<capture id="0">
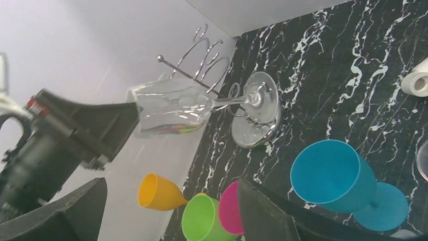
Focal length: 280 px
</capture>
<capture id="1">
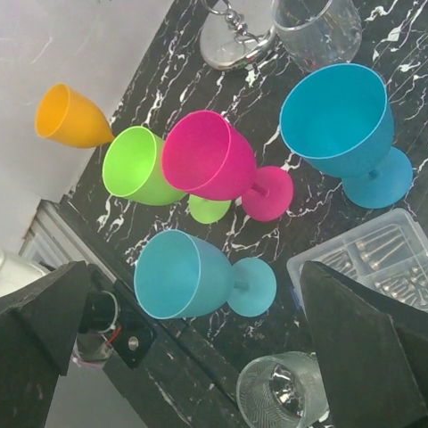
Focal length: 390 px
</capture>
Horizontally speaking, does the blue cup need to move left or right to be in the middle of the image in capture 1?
left
